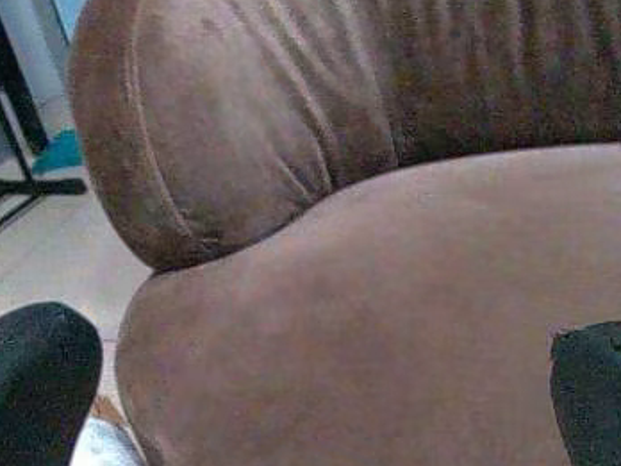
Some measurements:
What's the camera's distance to the surface at (136, 449)?
A) 38.2 cm B) 56.1 cm C) 82.2 cm D) 26.1 cm
=> B
Now find how far the surface at (438, 77) is from the surface at (136, 449).
A) 92.0 cm B) 48.2 cm C) 25.3 cm
=> B
Are the camera and the surface at (273, 113) separated by more than 100 cm?
A) Yes B) No
=> B
Estimate how far from the lens the surface at (63, 402) is.
A) 3.9 cm B) 8.4 cm C) 1.8 cm D) 0.8 cm
=> B
Depth to the surface at (502, 463), please.
A) 71.6 cm B) 13.7 cm C) 41.3 cm D) 23.8 cm
=> C
Depth of the surface at (190, 29) from the viewer?
A) 141.6 cm B) 67.4 cm
=> B
Which has the larger distance to the camera, the surface at (438, 77) or the surface at (72, 104)?
A) the surface at (72, 104) B) the surface at (438, 77)
=> B
dist the surface at (63, 402) to the surface at (190, 29)?
A) 40.7 cm B) 97.2 cm C) 62.9 cm
=> C
